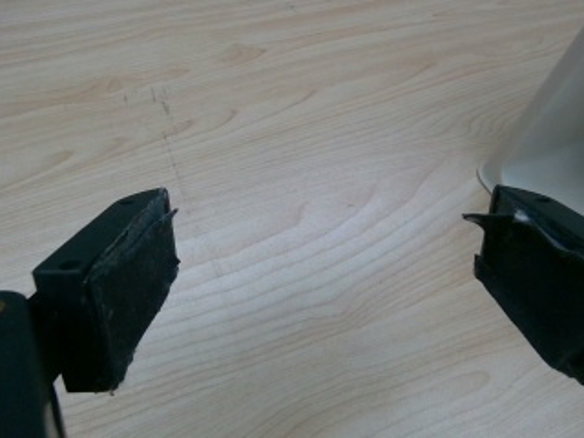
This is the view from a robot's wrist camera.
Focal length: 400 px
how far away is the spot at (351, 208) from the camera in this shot around 25.9 cm
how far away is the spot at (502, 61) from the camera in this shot around 34.6 cm
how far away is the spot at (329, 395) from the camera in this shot around 19.9 cm
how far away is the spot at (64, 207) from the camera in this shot around 25.2 cm
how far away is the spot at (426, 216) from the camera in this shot around 25.8 cm
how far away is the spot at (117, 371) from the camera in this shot around 7.5 cm
